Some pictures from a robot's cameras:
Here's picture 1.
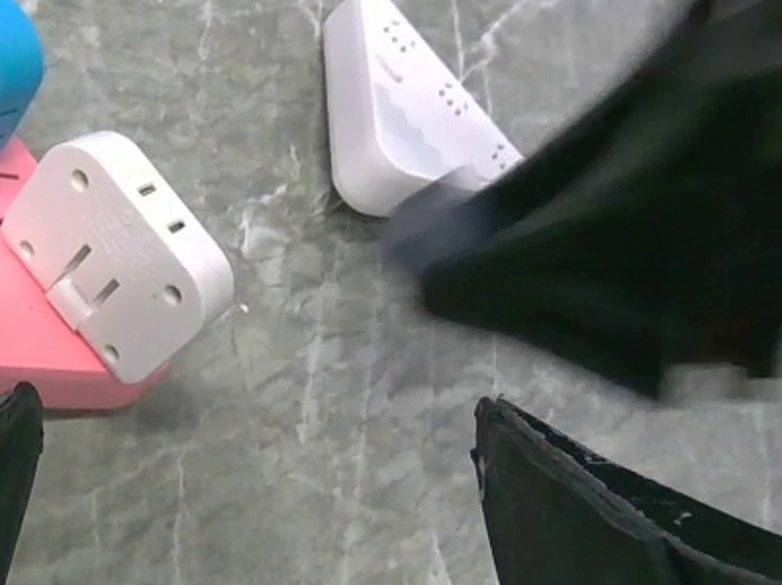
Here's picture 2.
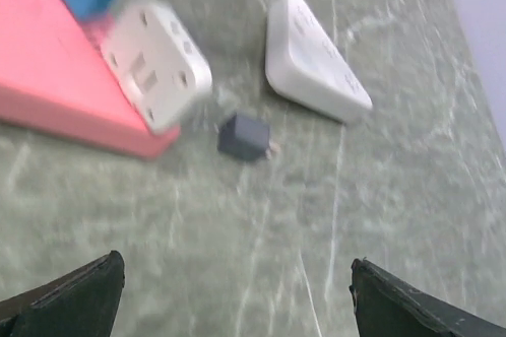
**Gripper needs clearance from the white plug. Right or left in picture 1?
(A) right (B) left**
(A)

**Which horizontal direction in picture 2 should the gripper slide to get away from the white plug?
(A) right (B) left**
(A)

